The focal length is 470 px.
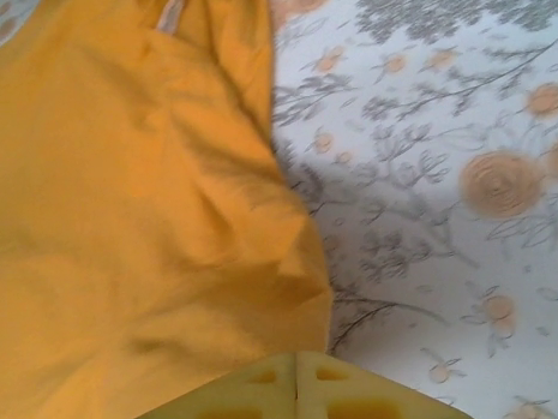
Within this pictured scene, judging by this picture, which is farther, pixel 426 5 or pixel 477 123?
pixel 426 5

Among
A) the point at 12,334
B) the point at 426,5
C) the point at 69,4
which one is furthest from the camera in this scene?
the point at 69,4

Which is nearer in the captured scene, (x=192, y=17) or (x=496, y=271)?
(x=496, y=271)

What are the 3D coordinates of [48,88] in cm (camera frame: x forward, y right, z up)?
(41.1, -20.3, 10.7)

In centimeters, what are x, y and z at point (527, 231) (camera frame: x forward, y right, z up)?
(23.1, 12.5, -1.1)

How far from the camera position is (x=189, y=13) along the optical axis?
0.380 m

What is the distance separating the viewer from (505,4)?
0.281m

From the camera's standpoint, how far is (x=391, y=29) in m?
0.308

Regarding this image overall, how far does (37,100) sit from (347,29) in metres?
0.279

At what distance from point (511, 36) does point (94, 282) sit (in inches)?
12.12

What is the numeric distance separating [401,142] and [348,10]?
118mm

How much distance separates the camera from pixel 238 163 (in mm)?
293

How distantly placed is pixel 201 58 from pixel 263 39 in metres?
0.049

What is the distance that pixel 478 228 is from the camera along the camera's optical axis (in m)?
0.241

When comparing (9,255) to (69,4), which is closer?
(9,255)

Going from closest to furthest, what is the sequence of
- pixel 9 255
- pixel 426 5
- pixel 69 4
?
pixel 426 5
pixel 9 255
pixel 69 4

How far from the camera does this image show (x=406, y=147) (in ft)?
0.899

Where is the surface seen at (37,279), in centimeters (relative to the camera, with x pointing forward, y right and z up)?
(33.8, -17.2, -5.0)

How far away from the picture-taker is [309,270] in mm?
233

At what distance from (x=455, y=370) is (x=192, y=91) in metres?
0.242

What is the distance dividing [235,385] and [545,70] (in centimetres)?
26.1

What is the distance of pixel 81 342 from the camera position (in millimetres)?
310

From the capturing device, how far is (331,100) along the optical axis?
307 millimetres
